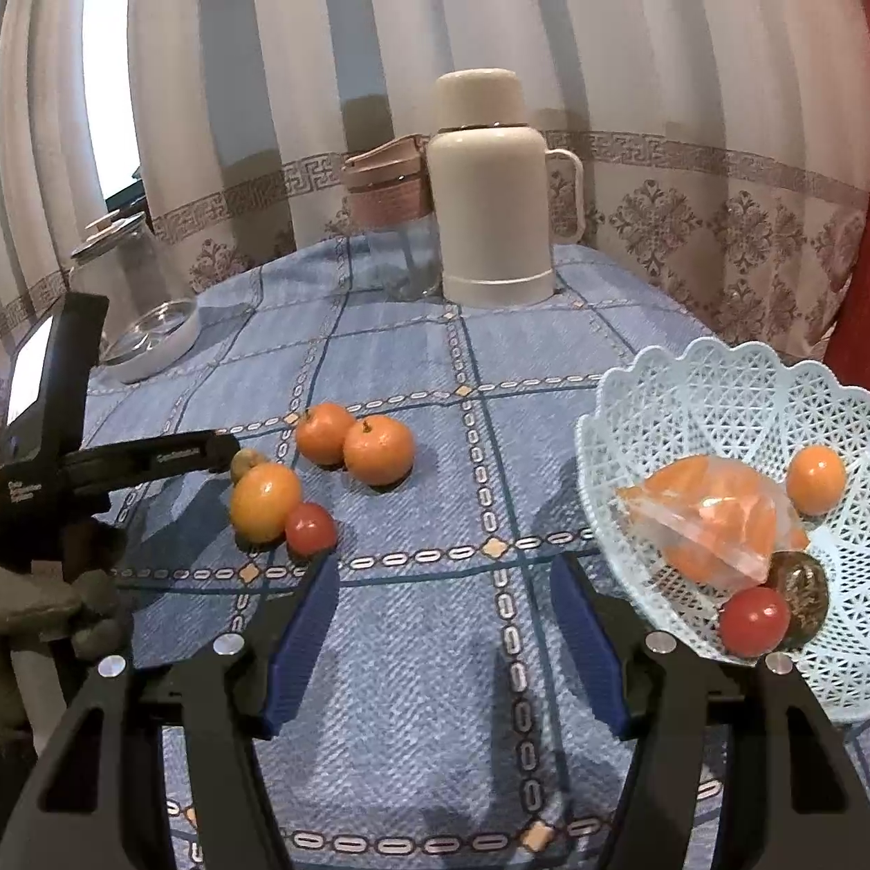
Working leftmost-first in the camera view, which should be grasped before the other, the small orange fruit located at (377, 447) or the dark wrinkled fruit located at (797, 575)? The small orange fruit
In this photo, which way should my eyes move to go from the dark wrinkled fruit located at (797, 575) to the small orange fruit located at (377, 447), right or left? Left
